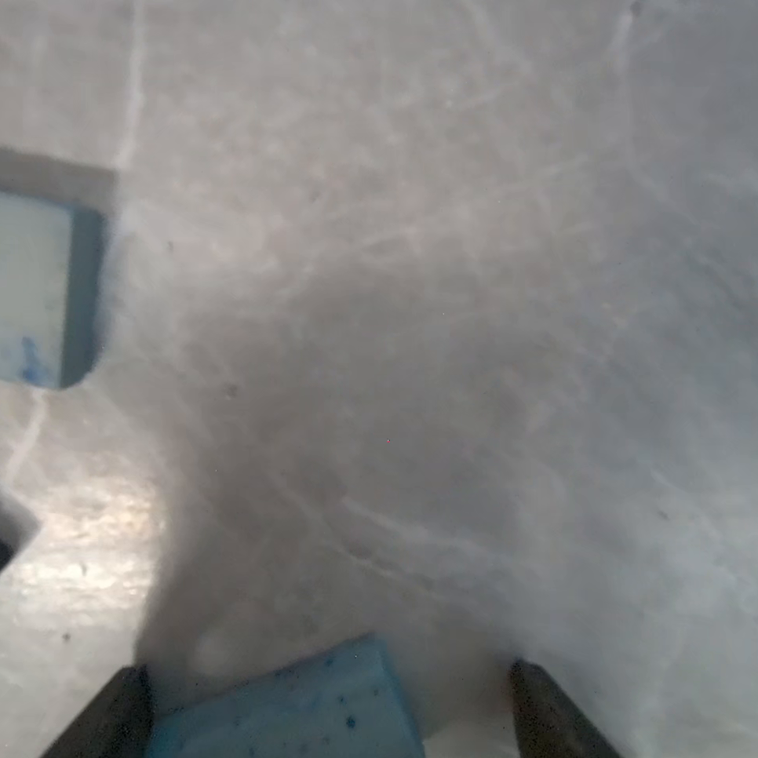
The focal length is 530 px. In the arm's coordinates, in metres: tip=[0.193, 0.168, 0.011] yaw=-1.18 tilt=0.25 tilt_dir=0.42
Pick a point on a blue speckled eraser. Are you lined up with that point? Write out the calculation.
Blue speckled eraser: pixel (289, 750)
Where the gripper would land: (335, 696)
Gap right in the image ≈ -0.007 m
Gap up in the image ≈ -0.005 m
Image right, in the arm's axes = (cos(yaw), sin(yaw)) = (cos(-1.18), sin(-1.18)) = (0.381, -0.925)
Image up, in the arm's axes = (-sin(yaw), cos(yaw)) = (0.925, 0.381)
Move = gap right · image right + gap up · image up = -0.007 · (0.381, -0.925) + (-0.005) · (0.925, 0.381) = (-0.007, 0.005) m
Target = tip + move = (0.193, 0.168) + (-0.007, 0.005) = (0.186, 0.173) m
Length of the move = √((-0.007)² + 0.005²) = 0.009 m
Lined up (within 0.02 m)? 0.009 < 0.02, so yes
